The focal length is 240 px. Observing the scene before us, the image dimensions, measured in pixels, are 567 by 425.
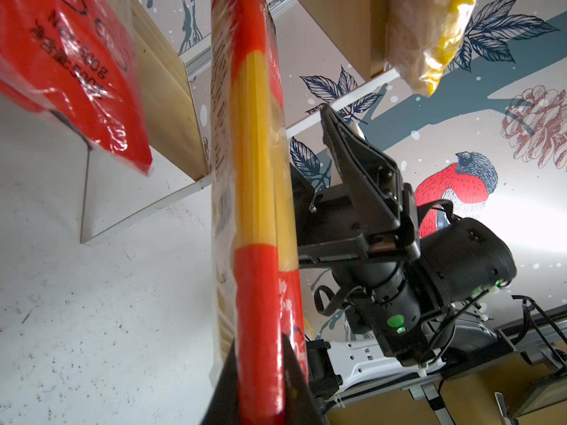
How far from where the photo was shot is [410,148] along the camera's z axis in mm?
659

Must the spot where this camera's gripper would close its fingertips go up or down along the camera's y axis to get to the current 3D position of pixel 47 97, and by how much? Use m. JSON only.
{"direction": "up", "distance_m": 0.087}

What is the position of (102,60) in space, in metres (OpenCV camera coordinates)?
(-0.080, -0.063, 0.096)

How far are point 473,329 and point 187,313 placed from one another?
0.400m

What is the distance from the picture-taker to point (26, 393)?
158 millimetres

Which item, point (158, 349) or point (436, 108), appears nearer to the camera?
point (158, 349)

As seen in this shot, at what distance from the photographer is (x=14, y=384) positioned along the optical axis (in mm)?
154

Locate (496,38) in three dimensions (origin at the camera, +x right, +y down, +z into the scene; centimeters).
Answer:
(50.3, -39.0, 62.0)

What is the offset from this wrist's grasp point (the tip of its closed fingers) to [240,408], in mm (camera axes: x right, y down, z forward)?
(0, -3, -35)

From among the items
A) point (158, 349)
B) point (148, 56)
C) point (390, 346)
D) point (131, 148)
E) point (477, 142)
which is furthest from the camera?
point (477, 142)

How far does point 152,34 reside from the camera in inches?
9.49

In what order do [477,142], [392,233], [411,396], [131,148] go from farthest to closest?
1. [411,396]
2. [477,142]
3. [392,233]
4. [131,148]

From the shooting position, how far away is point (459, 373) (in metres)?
0.413

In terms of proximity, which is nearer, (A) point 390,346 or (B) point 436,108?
(A) point 390,346

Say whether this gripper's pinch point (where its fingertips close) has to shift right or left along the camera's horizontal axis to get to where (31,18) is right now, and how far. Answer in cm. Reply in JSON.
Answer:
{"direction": "left", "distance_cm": 7.2}

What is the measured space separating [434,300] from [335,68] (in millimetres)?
635

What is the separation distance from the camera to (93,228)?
10.23 inches

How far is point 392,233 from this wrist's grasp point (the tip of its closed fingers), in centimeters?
11.4

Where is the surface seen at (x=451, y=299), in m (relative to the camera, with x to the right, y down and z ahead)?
(0.140, 0.069, 0.220)

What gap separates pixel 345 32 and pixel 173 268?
36.0 cm

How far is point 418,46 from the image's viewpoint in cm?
14.9

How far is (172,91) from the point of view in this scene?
0.230m

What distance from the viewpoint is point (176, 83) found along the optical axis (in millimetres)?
251

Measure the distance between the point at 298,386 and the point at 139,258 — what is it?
0.313m

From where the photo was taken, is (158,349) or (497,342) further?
(497,342)

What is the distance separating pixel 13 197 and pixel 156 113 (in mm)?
161

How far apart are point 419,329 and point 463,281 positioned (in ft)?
0.207
